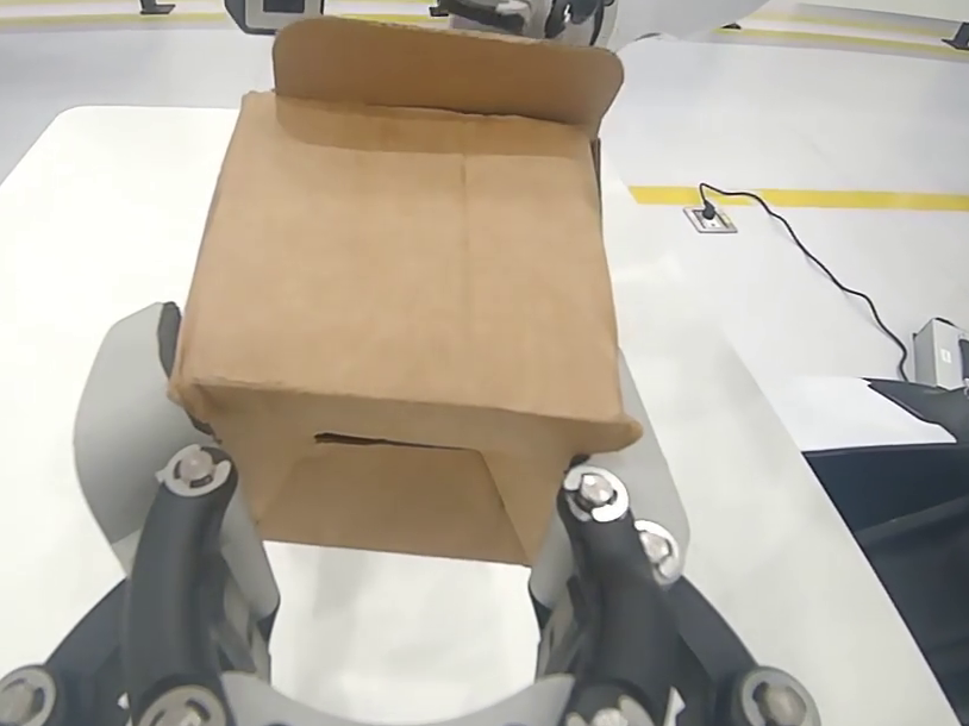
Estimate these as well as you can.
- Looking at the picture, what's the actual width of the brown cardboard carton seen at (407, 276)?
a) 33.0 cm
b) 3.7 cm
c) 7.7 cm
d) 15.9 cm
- c) 7.7 cm
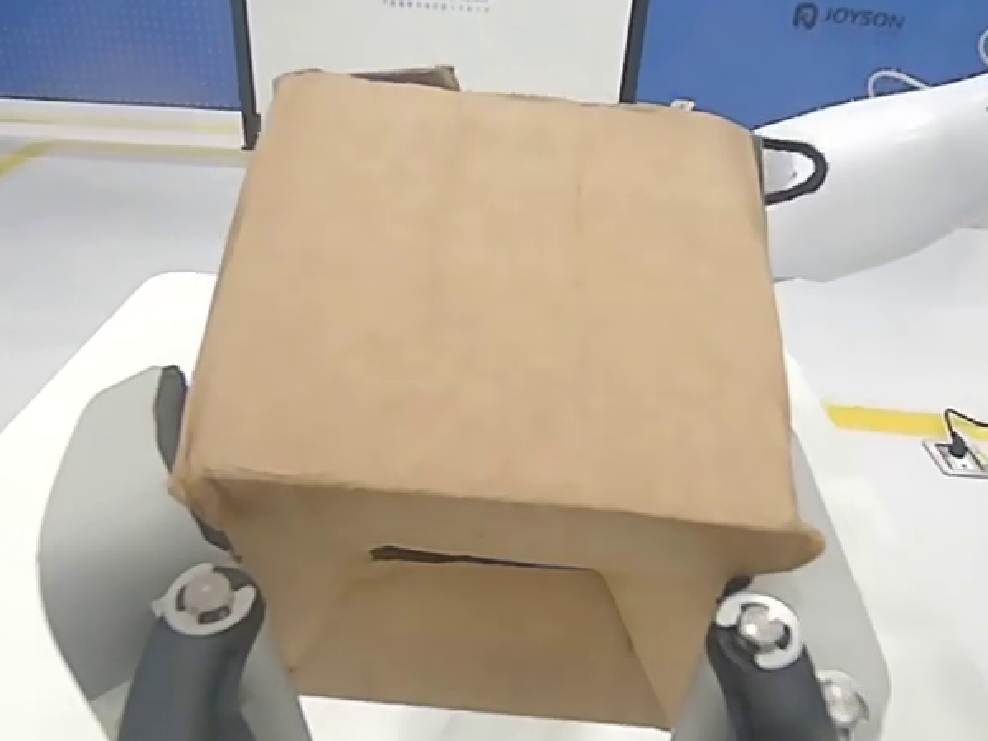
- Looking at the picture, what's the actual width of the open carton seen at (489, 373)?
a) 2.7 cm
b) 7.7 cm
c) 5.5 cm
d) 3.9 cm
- b) 7.7 cm
